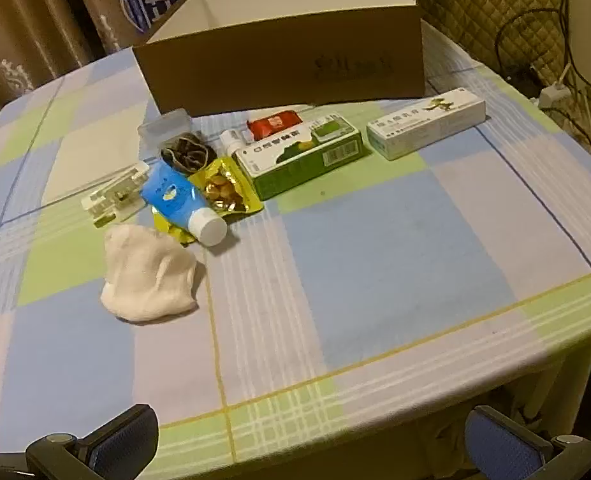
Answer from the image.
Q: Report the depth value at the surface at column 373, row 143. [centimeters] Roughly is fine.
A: It's roughly 48 cm from the lens.
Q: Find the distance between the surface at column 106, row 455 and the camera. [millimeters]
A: About 92 mm from the camera.
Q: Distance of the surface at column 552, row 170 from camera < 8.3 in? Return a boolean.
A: False
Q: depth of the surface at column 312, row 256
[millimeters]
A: It's 397 mm away.
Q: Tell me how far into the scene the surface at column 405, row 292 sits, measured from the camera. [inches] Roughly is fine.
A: Estimated at 14 in.
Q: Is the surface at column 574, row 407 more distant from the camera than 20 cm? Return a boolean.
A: True
